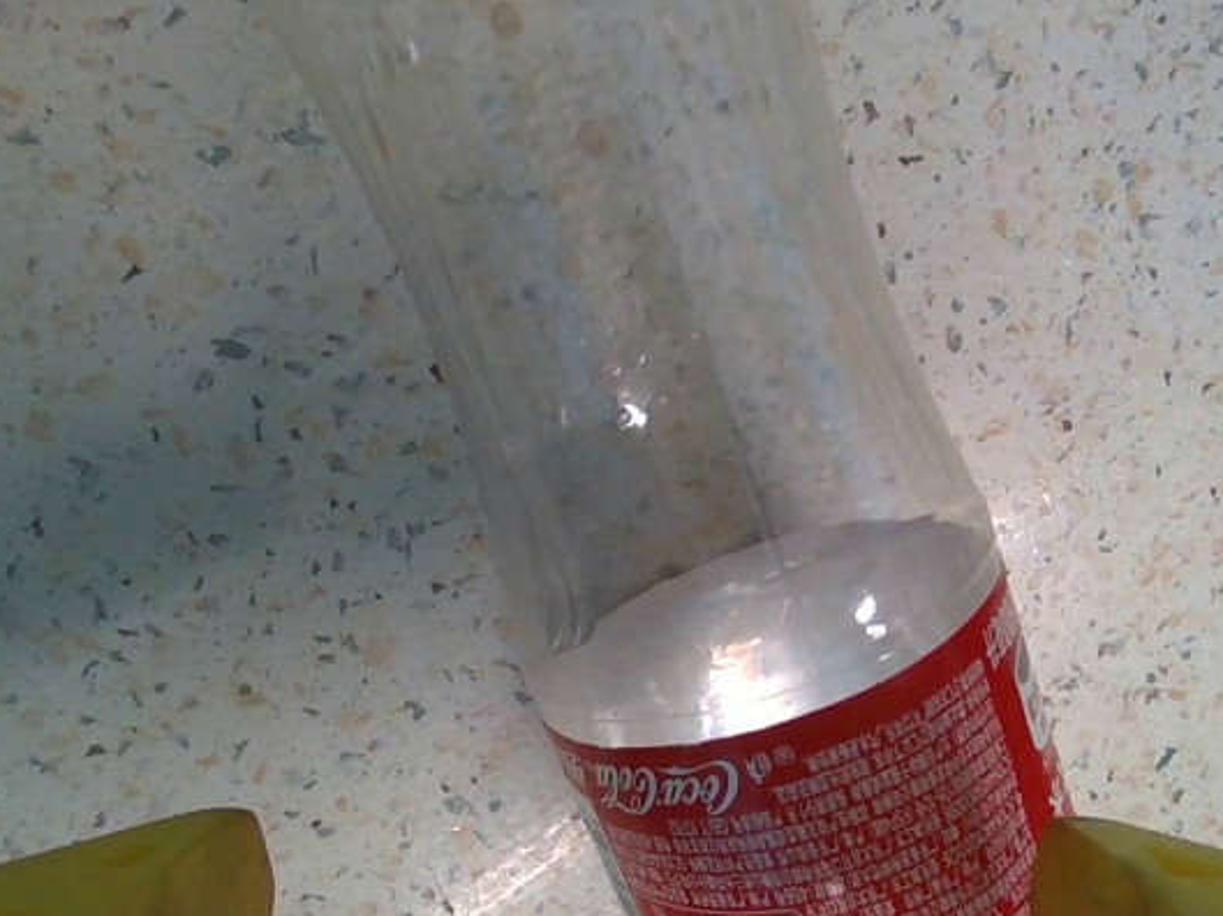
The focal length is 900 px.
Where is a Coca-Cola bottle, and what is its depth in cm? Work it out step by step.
Location: (740, 521)
Edge pixels: (510, 592), (942, 421)
Size in pixels = √((942 − 510)² + (592 − 421)²) = 465 px
Physical size ≈ 7.8 cm
Distance from the camera = focal length × physical size / size in pixels = 900 × 7.8 / 465 = 15.1 cm
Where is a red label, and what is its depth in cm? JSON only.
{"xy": [817, 870], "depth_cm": 9.4}
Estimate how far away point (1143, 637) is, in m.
0.17
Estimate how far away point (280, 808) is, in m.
0.14
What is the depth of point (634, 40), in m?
0.13
